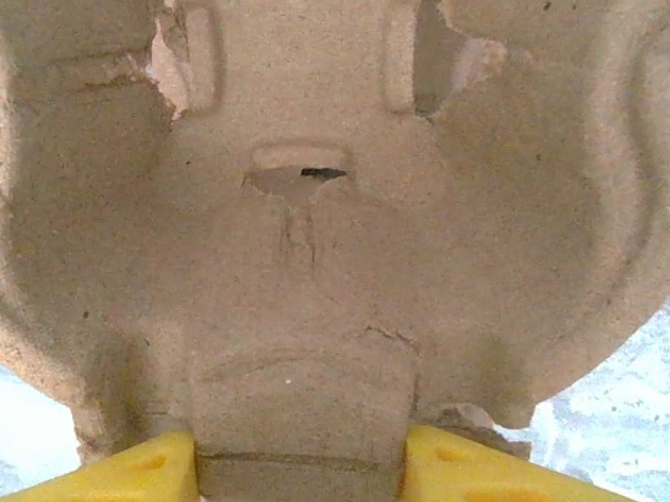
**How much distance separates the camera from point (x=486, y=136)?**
Roughly 9.6 cm.

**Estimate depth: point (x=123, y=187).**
I'd estimate 9.7 cm.

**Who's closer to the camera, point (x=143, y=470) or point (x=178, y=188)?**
Point (x=143, y=470) is closer to the camera.

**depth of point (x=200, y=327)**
The camera is 8.6 cm from point (x=200, y=327).

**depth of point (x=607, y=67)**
Around 6.9 cm.

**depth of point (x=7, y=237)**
It's about 7.3 cm away.

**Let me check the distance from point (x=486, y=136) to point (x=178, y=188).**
Best guess: 5.6 cm.

